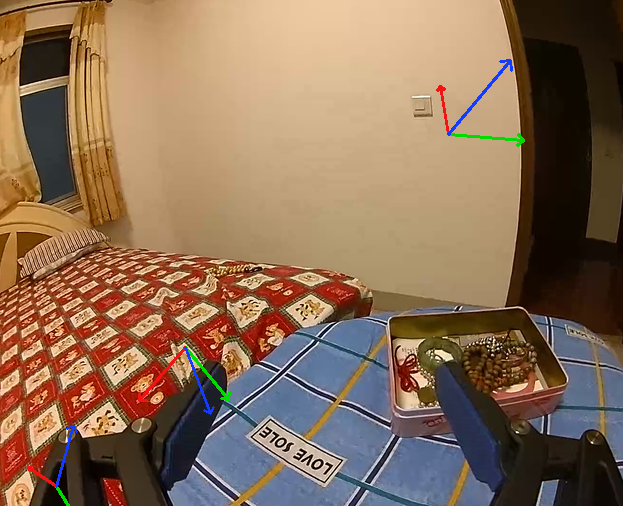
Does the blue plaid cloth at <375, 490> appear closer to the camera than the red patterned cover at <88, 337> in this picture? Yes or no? Yes
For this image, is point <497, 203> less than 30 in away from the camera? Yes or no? No
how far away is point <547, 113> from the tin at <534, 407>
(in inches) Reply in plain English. The distance of the tin at <534, 407> from point <547, 113> is about 108.7 in.
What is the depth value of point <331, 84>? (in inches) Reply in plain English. In this image, the depth of point <331, 84> is roughly 50.2 in.
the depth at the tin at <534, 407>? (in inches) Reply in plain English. From the lens, the tin at <534, 407> is about 8.1 in away.
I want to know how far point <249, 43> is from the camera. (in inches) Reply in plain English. In this image, the depth of point <249, 43> is roughly 53.9 in.
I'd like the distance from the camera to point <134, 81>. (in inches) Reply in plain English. The estimated depth of point <134, 81> from the camera is 64.6 in.
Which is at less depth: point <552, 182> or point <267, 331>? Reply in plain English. Comparing point <552, 182> with point <267, 331>, the nearer to the camera is point <267, 331>.
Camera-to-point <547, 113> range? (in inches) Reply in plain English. In this image, the depth of point <547, 113> is roughly 68.3 in.
